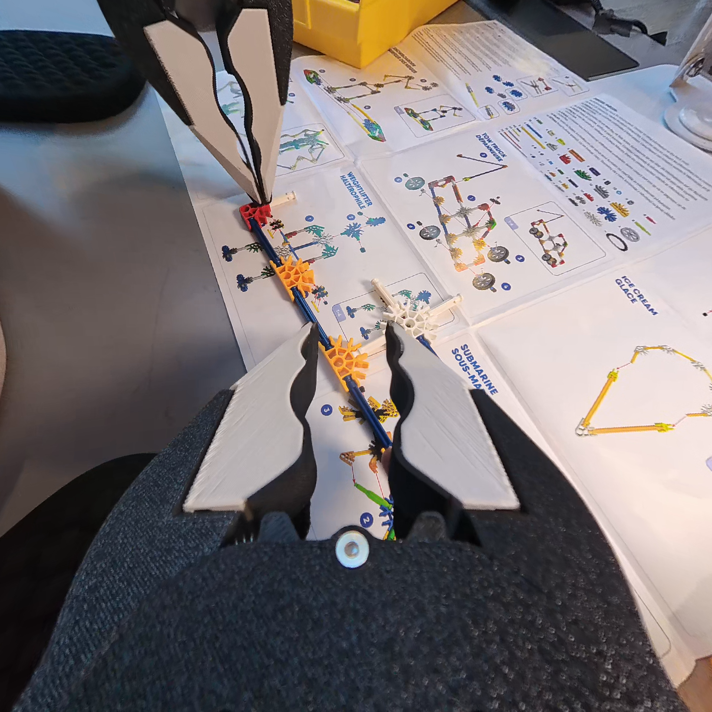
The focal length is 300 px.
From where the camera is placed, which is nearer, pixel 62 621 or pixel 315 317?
pixel 62 621

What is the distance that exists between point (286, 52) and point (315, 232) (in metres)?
0.101

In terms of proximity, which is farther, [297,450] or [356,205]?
[356,205]

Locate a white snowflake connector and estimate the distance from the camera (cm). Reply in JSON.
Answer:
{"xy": [410, 317], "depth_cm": 19.9}

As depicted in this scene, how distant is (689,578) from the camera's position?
14.5 cm

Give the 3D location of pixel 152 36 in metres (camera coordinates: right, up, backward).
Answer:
(-0.102, 0.160, -0.150)

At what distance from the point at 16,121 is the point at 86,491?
36.9 cm

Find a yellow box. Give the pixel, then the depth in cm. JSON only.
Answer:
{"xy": [366, 27], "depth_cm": 29.9}

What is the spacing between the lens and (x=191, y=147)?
273 mm

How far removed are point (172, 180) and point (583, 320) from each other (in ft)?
1.118

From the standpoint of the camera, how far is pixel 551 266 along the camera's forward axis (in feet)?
0.743

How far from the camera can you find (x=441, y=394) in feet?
0.302

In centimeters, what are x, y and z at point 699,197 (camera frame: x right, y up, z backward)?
(29.1, 13.4, -25.3)

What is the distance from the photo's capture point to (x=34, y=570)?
12.5cm

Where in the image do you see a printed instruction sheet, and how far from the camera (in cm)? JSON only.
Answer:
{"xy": [539, 346], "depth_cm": 19.8}

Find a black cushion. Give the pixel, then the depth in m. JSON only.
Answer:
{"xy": [58, 73], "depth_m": 0.279}

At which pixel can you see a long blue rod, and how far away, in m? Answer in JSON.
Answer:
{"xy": [269, 246], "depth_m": 0.221}

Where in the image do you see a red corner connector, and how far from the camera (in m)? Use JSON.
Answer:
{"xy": [254, 214], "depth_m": 0.232}

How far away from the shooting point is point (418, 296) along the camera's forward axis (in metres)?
0.214

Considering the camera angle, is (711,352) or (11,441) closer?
(11,441)

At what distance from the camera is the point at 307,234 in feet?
0.769

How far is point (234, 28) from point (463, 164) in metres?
0.198

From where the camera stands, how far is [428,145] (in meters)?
0.282
